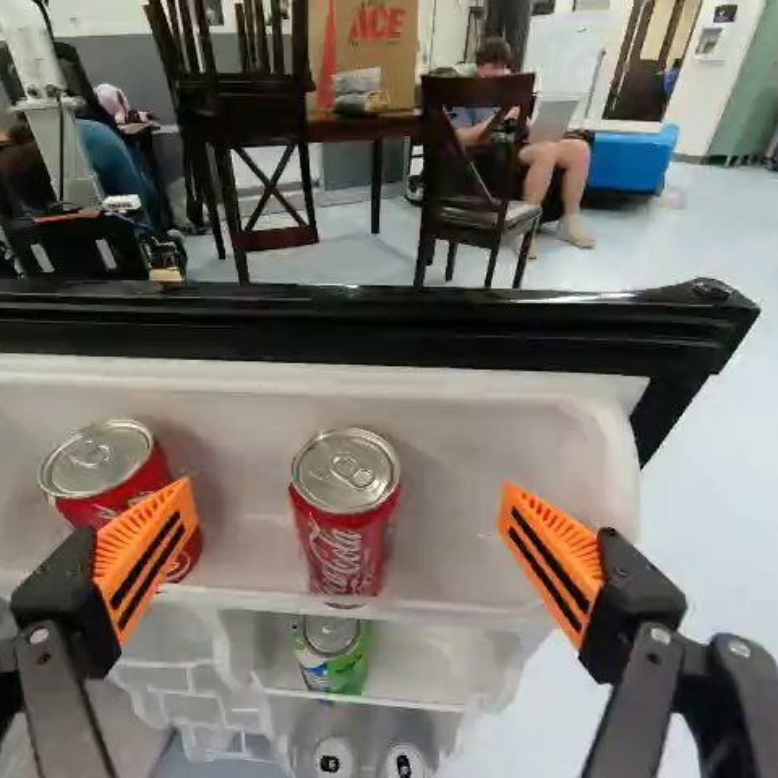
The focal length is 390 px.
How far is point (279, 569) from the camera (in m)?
0.245
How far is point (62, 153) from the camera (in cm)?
117.9
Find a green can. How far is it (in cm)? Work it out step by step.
Location: (333, 662)
Edge pixels: (295, 652), (367, 658)
Apparent span = sqrt((367 - 295)^2 + (658 - 652)^2) = 72 px
Real span ≈ 5.7 cm
Depth = focal length * real span / apparent span = 390 * 5.7 / 72 = 30.9 cm
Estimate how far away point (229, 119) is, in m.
1.481
